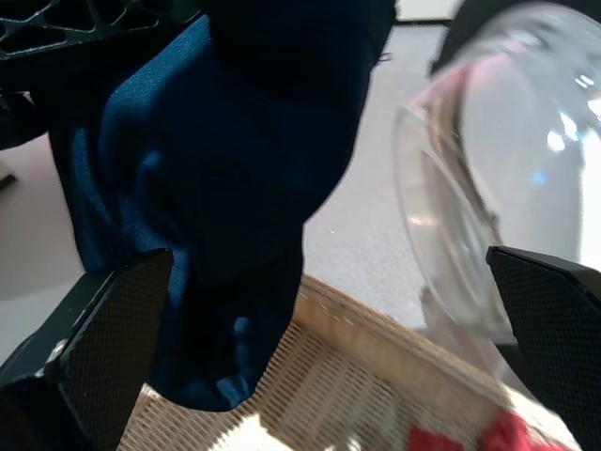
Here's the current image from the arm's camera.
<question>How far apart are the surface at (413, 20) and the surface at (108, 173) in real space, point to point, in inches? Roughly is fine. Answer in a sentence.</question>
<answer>Between the surface at (413, 20) and the surface at (108, 173), the distance is 70in.</answer>
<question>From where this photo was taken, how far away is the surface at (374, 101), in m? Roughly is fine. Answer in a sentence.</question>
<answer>The depth of the surface at (374, 101) is 1.22m.</answer>
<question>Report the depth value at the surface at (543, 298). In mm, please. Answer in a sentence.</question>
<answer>In this image, the depth of the surface at (543, 298) is roughly 85mm.</answer>
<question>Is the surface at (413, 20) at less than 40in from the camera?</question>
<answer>no</answer>
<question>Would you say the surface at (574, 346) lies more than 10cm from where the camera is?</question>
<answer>no</answer>
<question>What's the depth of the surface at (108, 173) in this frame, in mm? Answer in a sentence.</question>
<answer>Along the camera's viewing axis, the surface at (108, 173) is 115mm out.</answer>
